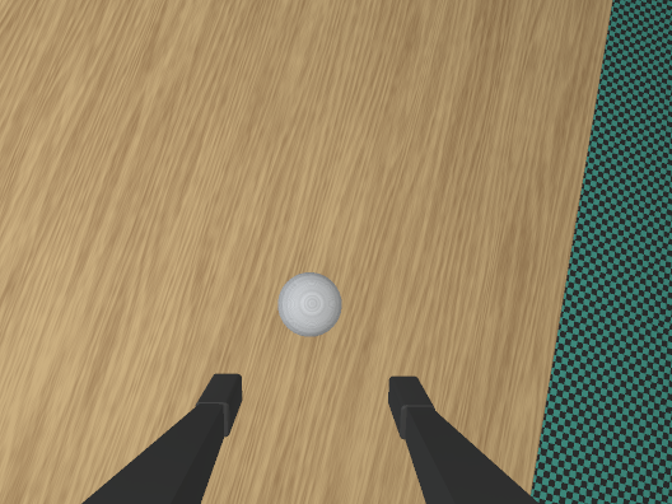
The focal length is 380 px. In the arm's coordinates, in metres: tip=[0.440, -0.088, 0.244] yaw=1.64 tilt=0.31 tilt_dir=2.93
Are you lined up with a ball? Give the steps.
Ball: pixel (309, 304)
Where the gripper would land: (297, 349)
Error right in the image: about 0.005 m
Error up in the image: about 0.031 m
Image right, in the arm's axes = (cos(yaw), sin(yaw)) = (cos(1.64), sin(1.64)) = (-0.069, 0.998)
Image up, in the arm's axes = (-sin(yaw), cos(yaw)) = (-0.998, -0.069)
Move = error right * image right + error up * image up = 0.005 * (-0.069, 0.998) + 0.031 * (-0.998, -0.069) = (-0.031, 0.003) m
Goal = tip + move = (0.440, -0.088) + (-0.031, 0.003) = (0.409, -0.085) m
Length of the move = sqrt((-0.031)^2 + 0.003^2) = 0.031 m
Lined up (within 0.02 m)? 0.031 >= 0.02, so no
